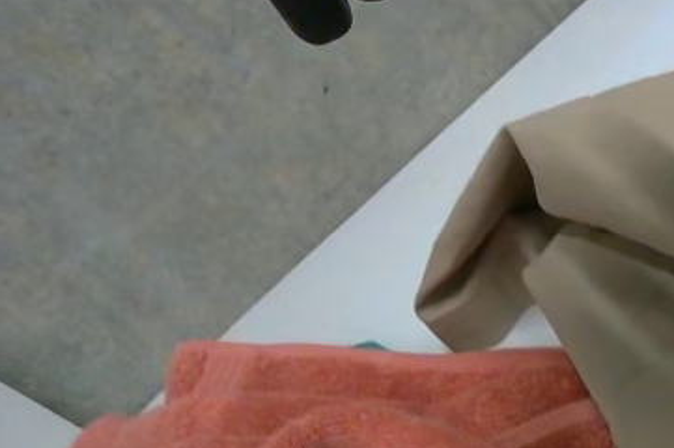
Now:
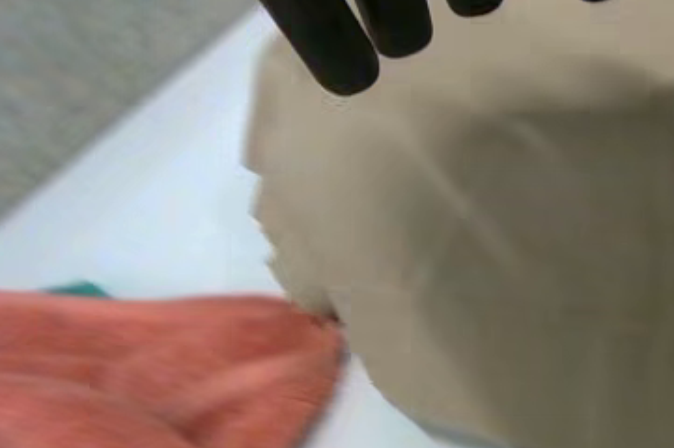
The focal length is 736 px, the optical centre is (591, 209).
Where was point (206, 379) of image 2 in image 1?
[525, 418]
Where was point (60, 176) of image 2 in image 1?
[309, 254]
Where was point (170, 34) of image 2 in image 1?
[401, 128]
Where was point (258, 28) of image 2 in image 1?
[476, 120]
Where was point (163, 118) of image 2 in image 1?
[399, 201]
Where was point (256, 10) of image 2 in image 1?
[471, 104]
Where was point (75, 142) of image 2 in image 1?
[322, 225]
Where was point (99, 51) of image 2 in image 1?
[345, 145]
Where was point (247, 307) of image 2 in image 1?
[545, 356]
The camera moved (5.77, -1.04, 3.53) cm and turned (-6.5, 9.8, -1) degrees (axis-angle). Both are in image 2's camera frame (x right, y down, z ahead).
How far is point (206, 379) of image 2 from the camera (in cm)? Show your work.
Same point in image 1: (525, 418)
Lens distortion: small
Corrected for the turn = (525, 418) rotated by (6.5, -9.8, 1) degrees = (395, 333)
Shift in x = 395 - 206 = 189 px
Pixels from centre = 395 - 591 = -196 px
Depth = (focal length · move right - pixels from centre · move ahead) / shift = (736 · 5.77 - (-196) · 3.53) / 189 = (4246.72 - (-691.88)) / 189 = 4938.6 / 189 = 26.1 cm
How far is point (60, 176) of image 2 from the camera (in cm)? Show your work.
Same point in image 1: (309, 254)
Lens distortion: too large to triangulate
Estimated depth ≈ 58.7 cm
